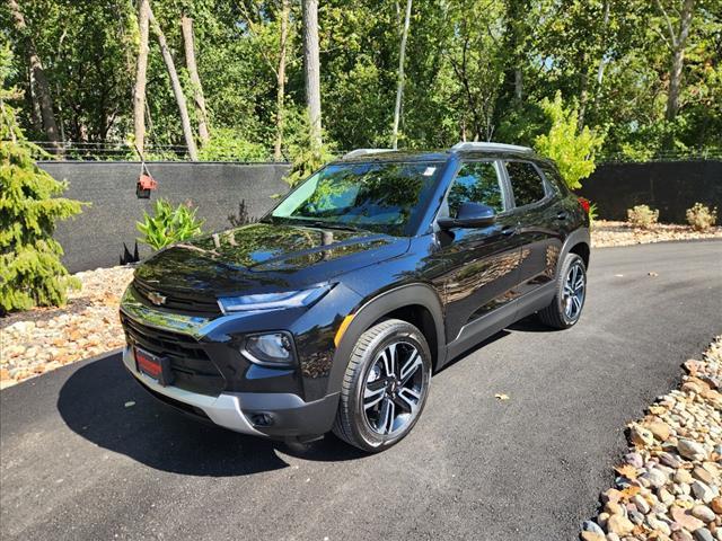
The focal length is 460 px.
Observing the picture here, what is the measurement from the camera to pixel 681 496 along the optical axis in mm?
2406

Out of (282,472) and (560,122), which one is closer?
(282,472)

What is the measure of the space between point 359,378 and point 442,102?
2463 cm

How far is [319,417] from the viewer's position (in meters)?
2.41

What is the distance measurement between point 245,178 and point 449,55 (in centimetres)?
1765

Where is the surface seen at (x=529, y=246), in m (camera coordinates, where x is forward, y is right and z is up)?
(3.96, 1.44, 0.21)

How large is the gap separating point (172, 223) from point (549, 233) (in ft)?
19.8

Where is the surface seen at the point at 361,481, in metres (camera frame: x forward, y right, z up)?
(2.60, 0.00, -1.18)

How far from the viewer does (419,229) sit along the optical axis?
3.00 m

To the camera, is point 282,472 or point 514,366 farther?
point 514,366

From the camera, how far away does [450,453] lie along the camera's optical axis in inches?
111

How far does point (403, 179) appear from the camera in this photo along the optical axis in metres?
3.42

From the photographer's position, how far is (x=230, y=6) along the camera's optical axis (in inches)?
979

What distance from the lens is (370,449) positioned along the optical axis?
273 centimetres

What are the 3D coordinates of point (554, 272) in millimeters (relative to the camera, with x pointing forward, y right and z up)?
(4414, 1839, -16)

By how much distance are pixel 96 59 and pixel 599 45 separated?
77.7ft

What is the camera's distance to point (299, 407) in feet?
7.64

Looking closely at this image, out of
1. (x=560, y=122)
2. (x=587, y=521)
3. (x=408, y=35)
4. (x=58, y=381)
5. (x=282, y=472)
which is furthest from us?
(x=408, y=35)

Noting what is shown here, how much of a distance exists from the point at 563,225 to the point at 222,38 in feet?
81.4

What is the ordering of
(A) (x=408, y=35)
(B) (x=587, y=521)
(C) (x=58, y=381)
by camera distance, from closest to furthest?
(B) (x=587, y=521)
(C) (x=58, y=381)
(A) (x=408, y=35)

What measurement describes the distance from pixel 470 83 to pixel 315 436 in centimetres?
2491

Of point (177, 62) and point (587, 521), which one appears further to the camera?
point (177, 62)

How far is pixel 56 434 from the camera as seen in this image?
10.5 ft
